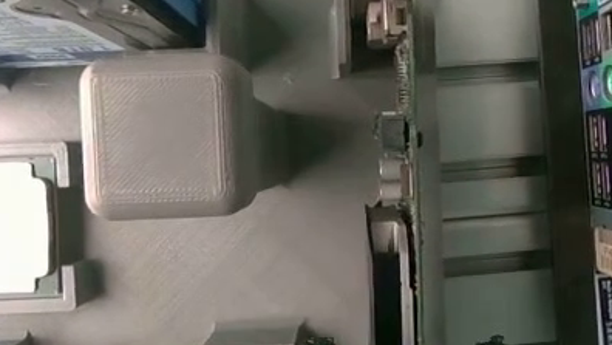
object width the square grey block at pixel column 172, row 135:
0.030 m
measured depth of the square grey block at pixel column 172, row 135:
0.106 m
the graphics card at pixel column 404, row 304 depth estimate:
0.172 m
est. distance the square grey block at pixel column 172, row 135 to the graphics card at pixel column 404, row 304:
0.090 m
